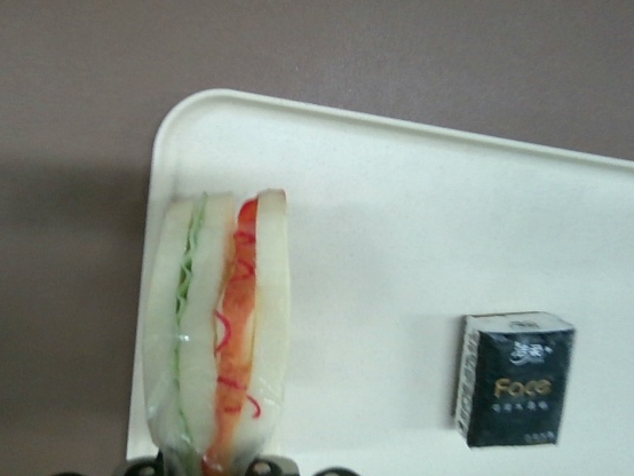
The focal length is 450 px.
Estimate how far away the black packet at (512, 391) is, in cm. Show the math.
Real size ≈ 7.5 cm
Endpoints: (508, 446), (520, 314)
Apparent size = sqrt((520 - 508)^2 + (446 - 314)^2) = 133 px
Depth = focal length * real size / apparent size = 450 * 7.5 / 133 = 25.4 cm
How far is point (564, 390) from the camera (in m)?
0.244
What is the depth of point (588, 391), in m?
0.272
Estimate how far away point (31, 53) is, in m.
0.212
